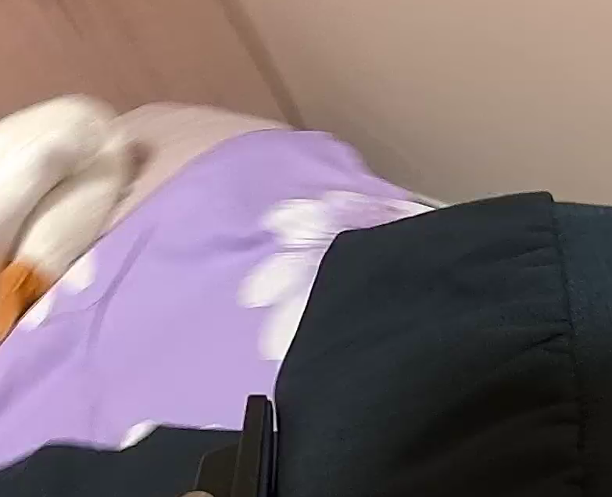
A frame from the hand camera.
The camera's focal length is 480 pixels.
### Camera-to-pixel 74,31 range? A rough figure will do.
about 100 cm

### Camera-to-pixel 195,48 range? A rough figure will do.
about 118 cm

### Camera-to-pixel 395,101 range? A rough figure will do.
about 95 cm

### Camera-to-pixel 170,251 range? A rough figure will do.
about 52 cm

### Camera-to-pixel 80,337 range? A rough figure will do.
about 52 cm

